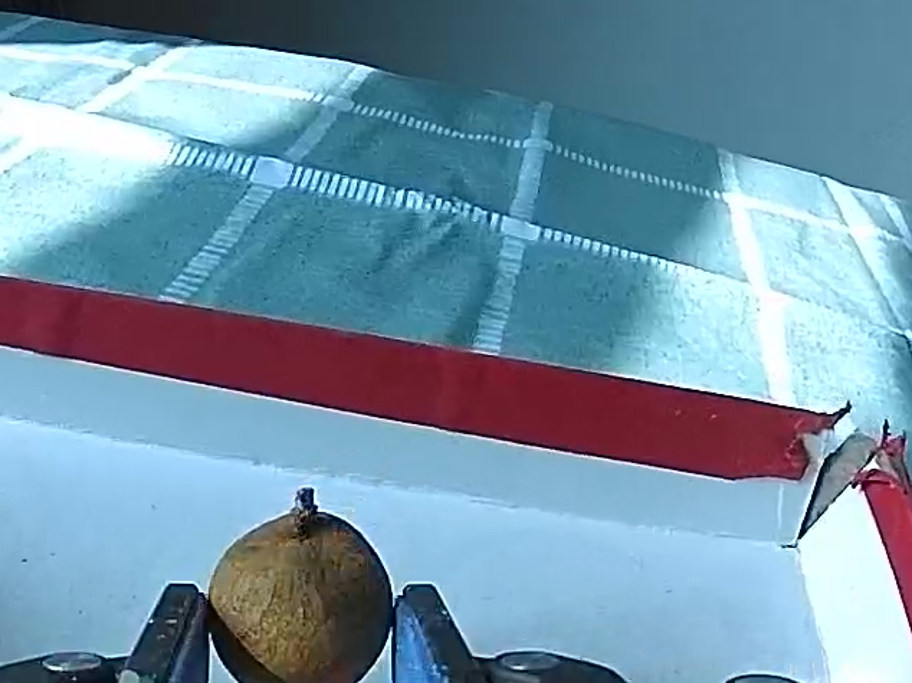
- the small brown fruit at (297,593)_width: 1.0 in
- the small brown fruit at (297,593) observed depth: 5.5 in
